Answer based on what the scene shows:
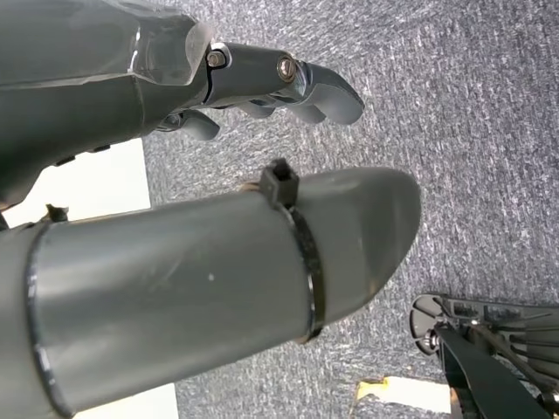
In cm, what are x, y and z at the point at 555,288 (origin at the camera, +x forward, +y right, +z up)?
(54.7, 39.0, -11.2)

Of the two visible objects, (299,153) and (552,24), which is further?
(299,153)

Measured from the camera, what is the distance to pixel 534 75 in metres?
0.554

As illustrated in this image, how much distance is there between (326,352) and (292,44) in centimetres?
69.0

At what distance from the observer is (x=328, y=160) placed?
797mm

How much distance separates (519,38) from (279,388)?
0.858m

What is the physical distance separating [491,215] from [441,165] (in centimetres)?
11.1

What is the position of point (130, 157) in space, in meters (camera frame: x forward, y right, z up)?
(1.346, -0.544, 0.190)

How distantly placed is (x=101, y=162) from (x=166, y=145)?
249 mm

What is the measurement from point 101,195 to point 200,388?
0.709 m

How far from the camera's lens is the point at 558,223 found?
54.2 cm

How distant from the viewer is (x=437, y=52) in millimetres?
641

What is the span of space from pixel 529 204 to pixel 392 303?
28.4 centimetres

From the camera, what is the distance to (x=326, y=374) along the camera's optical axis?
2.728 feet

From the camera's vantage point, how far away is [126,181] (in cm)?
130.9

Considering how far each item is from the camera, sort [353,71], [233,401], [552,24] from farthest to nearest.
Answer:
[233,401]
[353,71]
[552,24]

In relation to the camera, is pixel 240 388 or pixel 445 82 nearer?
pixel 445 82

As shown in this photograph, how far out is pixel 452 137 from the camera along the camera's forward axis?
2.076ft

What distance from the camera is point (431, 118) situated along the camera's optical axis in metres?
0.653

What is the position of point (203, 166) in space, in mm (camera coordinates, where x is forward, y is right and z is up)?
(1089, -221, 126)

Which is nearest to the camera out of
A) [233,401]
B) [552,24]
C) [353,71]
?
[552,24]

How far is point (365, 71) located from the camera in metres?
0.733

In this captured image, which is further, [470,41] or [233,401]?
[233,401]
